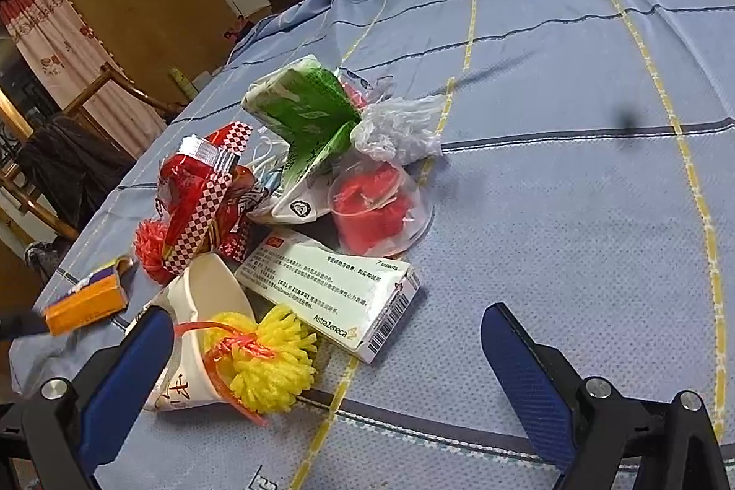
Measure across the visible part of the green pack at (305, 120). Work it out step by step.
Actual size ≈ 5.8 cm
Edge pixels: (279, 69), (326, 161)
Apparent size = √((326 - 279)² + (161 - 69)²) = 103 px
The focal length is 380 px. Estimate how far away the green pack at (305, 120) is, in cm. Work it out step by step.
Depth = focal length × actual size / apparent size = 380 × 5.8 / 103 = 21.4 cm
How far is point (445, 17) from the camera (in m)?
0.388
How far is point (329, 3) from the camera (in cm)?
71.1
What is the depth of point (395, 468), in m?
0.116
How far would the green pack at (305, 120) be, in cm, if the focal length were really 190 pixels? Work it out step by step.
Depth = focal length × actual size / apparent size = 190 × 5.8 / 103 = 10.7 cm
